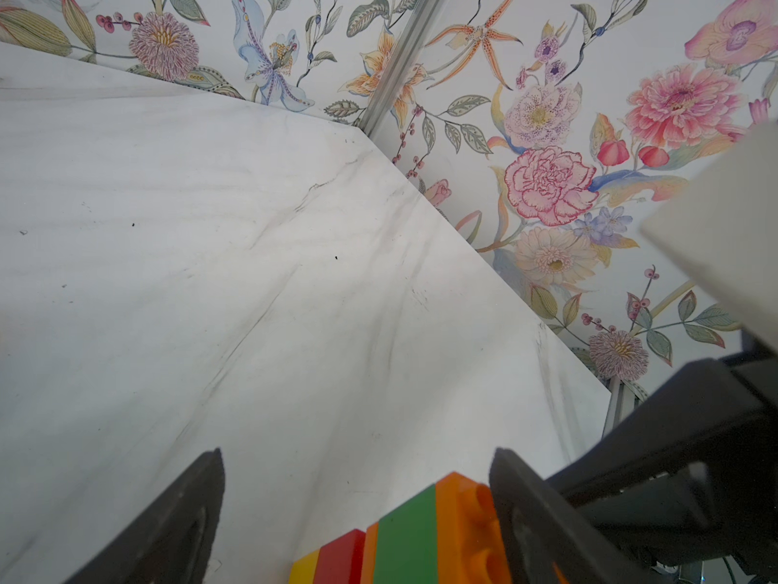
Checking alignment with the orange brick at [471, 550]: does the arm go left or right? Right
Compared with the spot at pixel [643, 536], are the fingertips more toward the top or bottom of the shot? Top
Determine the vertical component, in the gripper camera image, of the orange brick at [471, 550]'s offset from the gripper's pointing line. Down: 0.9 centimetres
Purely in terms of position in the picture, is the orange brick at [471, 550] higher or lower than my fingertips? Lower
